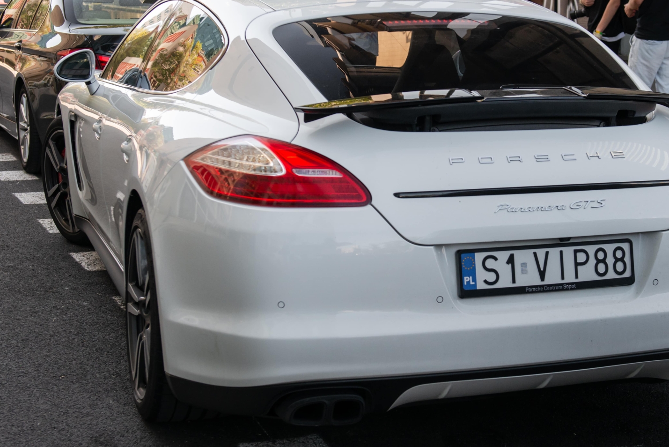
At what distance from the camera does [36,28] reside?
9.11m

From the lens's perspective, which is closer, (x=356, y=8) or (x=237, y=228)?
(x=237, y=228)

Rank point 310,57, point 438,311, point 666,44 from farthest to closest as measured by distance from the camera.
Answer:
point 666,44
point 310,57
point 438,311

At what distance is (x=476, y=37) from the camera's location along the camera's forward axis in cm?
383

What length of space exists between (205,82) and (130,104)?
0.66 m

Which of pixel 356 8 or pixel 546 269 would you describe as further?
pixel 356 8

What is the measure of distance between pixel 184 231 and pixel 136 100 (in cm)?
119

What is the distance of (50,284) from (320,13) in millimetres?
2666

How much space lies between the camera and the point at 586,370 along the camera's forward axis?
3194 millimetres

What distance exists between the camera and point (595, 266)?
3178mm

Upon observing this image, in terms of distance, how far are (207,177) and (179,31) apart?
1388 millimetres

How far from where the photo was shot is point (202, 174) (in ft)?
10.9

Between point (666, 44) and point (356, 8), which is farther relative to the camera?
point (666, 44)

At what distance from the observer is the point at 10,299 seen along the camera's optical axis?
562 cm

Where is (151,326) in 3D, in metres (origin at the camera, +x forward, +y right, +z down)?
(3.70, -0.59, 0.33)

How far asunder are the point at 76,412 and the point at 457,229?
1.78 meters

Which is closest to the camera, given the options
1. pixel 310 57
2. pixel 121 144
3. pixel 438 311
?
pixel 438 311

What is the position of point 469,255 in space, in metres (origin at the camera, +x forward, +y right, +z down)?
(3.10, 0.37, 0.09)

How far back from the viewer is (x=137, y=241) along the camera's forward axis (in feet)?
12.9

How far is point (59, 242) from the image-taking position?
22.5 ft

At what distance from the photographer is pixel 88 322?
5251 mm

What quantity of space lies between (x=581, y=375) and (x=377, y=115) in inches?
37.6

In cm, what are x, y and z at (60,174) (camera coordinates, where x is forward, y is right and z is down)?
(656, -157, -29)
